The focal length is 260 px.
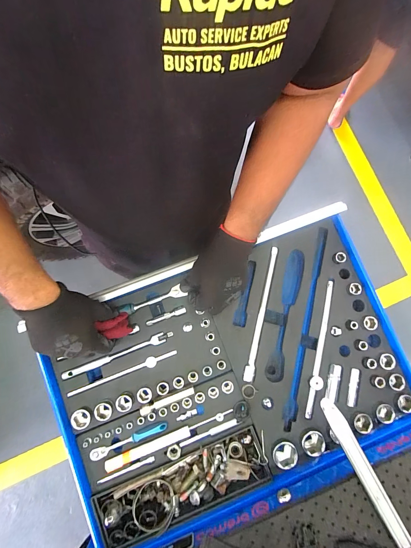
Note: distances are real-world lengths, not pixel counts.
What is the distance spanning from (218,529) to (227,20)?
57.3 cm

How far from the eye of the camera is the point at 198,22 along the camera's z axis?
0.510 ft

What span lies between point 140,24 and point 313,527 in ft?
1.880

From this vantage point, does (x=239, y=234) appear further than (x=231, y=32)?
Yes

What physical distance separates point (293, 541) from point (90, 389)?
37.1 centimetres

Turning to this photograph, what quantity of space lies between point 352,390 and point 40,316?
1.743ft

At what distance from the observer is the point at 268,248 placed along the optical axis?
0.489 metres

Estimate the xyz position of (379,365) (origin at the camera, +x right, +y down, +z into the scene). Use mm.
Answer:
(315, 166, 467)

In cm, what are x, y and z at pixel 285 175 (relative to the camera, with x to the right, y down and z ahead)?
(10.7, -13.2, 34.7)

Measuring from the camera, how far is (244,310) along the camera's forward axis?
0.476 meters

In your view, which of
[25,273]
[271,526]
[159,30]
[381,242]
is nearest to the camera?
[159,30]

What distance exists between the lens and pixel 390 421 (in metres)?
0.455

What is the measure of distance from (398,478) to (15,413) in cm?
165.4

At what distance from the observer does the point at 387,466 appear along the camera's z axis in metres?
0.377

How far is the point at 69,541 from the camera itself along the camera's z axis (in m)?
1.188

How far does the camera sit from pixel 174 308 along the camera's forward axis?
0.467 m

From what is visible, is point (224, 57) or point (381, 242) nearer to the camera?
point (224, 57)

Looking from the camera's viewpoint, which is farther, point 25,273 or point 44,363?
point 44,363

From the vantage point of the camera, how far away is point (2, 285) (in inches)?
12.42

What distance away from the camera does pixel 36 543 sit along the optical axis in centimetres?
117.3

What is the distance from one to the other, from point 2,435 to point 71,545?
603mm

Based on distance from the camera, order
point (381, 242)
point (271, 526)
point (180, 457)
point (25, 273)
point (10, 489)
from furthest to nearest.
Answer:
point (381, 242) → point (10, 489) → point (180, 457) → point (271, 526) → point (25, 273)

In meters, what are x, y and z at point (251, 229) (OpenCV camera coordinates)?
(0.066, -0.063, 0.368)
